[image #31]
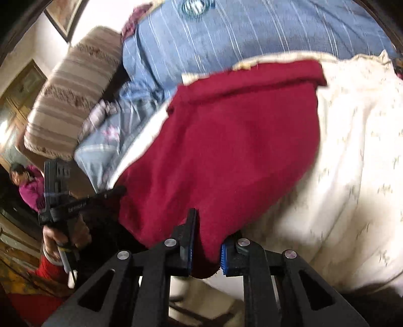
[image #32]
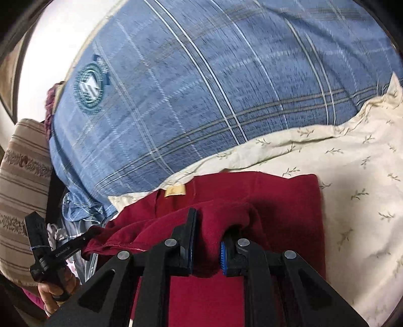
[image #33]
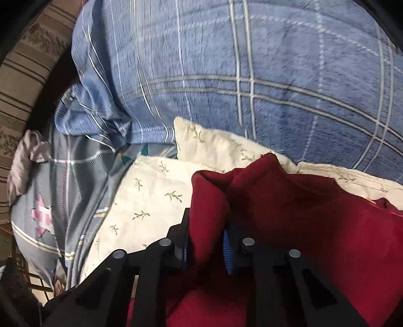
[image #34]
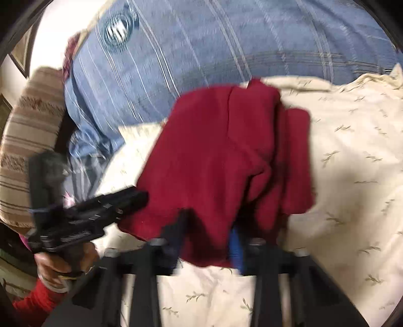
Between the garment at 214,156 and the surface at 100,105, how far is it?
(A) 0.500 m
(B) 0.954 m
(A) 0.500 m
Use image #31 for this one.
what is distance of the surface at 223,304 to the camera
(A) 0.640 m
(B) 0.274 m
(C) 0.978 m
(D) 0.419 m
(D) 0.419 m
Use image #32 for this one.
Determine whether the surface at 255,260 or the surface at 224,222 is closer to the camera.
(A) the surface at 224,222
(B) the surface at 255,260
(B) the surface at 255,260
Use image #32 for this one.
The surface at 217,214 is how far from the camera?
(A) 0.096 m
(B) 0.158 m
(A) 0.096 m
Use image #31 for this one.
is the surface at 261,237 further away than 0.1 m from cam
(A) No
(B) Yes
(B) Yes
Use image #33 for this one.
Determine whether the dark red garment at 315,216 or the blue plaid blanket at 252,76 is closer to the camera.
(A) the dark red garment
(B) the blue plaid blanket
(A) the dark red garment
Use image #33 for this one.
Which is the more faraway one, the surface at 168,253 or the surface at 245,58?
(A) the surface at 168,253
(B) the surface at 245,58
(B) the surface at 245,58
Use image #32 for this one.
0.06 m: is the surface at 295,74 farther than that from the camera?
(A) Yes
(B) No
(A) Yes
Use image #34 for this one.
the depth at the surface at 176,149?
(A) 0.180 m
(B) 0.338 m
(A) 0.180 m
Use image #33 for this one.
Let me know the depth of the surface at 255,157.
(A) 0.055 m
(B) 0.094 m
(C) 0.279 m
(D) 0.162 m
(D) 0.162 m
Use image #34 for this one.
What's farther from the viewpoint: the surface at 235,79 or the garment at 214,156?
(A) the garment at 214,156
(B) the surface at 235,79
(B) the surface at 235,79
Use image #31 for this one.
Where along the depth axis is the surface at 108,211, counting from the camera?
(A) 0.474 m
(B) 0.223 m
(B) 0.223 m
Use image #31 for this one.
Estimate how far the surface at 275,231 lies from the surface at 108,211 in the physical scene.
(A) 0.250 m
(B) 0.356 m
(A) 0.250 m
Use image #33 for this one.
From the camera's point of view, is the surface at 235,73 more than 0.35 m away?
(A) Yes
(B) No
(B) No
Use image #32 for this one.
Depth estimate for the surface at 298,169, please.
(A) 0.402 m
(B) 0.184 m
(B) 0.184 m
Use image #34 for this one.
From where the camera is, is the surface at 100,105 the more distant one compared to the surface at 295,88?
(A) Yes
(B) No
(A) Yes
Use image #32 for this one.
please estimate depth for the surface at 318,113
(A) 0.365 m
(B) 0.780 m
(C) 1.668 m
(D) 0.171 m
(D) 0.171 m
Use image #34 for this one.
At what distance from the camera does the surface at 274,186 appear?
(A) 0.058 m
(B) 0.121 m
(B) 0.121 m
